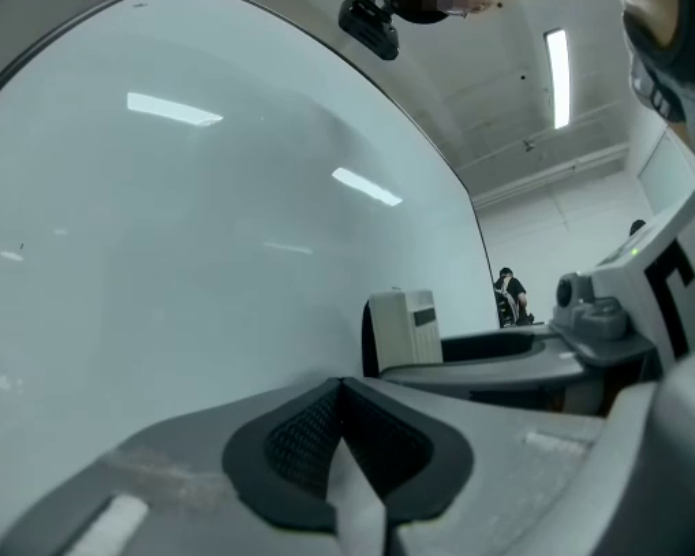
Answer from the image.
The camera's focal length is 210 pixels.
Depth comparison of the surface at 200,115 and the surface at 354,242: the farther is the surface at 354,242.
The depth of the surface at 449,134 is 2442 millimetres.
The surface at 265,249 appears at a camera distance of 162 millimetres.
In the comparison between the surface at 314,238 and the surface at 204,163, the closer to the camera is the surface at 204,163.
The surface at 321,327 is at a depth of 188 millimetres.
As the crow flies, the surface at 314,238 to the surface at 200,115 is 164 millimetres.
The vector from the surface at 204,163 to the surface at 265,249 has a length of 90 millimetres.
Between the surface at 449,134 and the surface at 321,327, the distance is 3424 millimetres.
